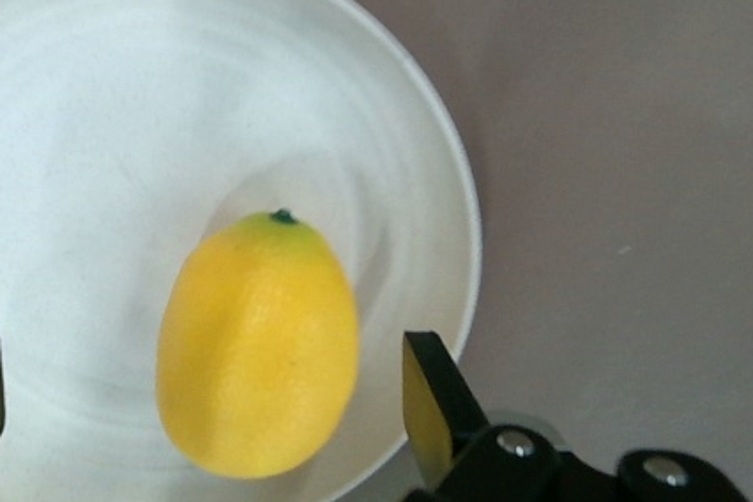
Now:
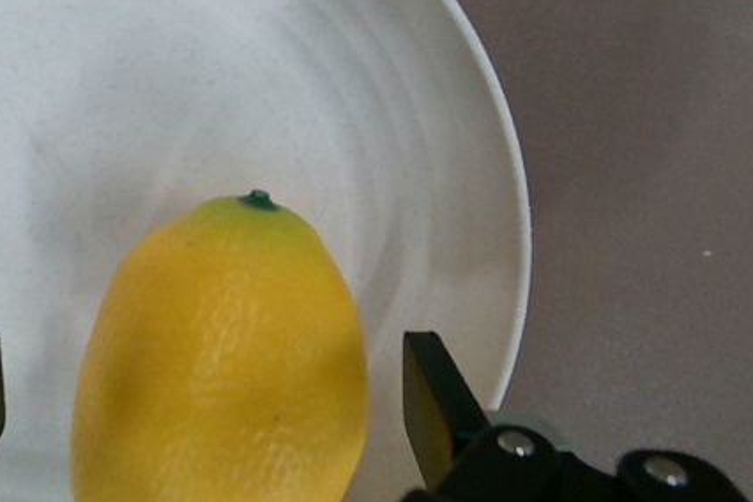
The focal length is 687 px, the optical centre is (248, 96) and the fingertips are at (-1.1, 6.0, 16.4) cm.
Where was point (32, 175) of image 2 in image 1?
[121, 192]
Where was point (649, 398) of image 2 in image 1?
[578, 357]
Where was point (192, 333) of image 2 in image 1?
[238, 308]
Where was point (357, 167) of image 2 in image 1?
[357, 185]
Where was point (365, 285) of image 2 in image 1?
[363, 271]
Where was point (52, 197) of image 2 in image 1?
[135, 207]
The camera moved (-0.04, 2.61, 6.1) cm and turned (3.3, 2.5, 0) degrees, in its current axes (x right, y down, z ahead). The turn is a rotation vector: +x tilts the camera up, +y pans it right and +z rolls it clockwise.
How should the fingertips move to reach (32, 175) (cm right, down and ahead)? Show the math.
Match in image 1: (121, 192)
Lens distortion: small
Corrected for the turn = (121, 192) rotated by (-3.3, -2.5, 0) degrees = (88, 234)
Shift in y = 234 - 175 = 59 px
Pixels from centre = 234 - 96 = 138 px
Depth = (focal length * move down - pixels from centre * move ahead) / shift = (687 * 2.61 - 138 * 6.1) / 59 = (1793.07 - 841.8) / 59 = 951.27 / 59 = 16.1 cm
Right of the camera = (x - centre x) * depth / focal length = (32 - 248) * 16.1 / 687 = -5.1 cm
Down from the camera = (y - centre y) * depth / focal length = (175 - 96) * 16.1 / 687 = 1.9 cm
Offset = (right, down, depth) - fingertips = (-5.1, 1.9, 16.1) - (-1.1, 6.0, 16.4) = (-4.0, -4.1, -0.3) cm
Between the fingers? no
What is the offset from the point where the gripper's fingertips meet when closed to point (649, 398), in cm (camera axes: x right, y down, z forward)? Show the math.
Match in image 1: (578, 357)
Lens distortion: small
Corrected for the turn = (578, 357) rotated by (-3.3, -2.5, 0) degrees = (549, 398)
Shift in x = 549 - 649 = -100 px
Pixels from centre = 549 - 248 = 301 px
Depth = (focal length * move right - pixels from centre * move ahead) / shift = (687 * (-0.04) - 301 * 6.1) / (-100) = (-27.48 - 1836.1) / (-100) = -1863.58 / (-100) = 18.6 cm
Right of the camera: about 11.0 cm
Down from the camera: about 8.3 cm
Offset = (right, down, depth) - fingertips = (11.0, 8.3, 18.6) - (-1.1, 6.0, 16.4) = (12.1, 2.3, 2.2) cm
Between the fingers? no
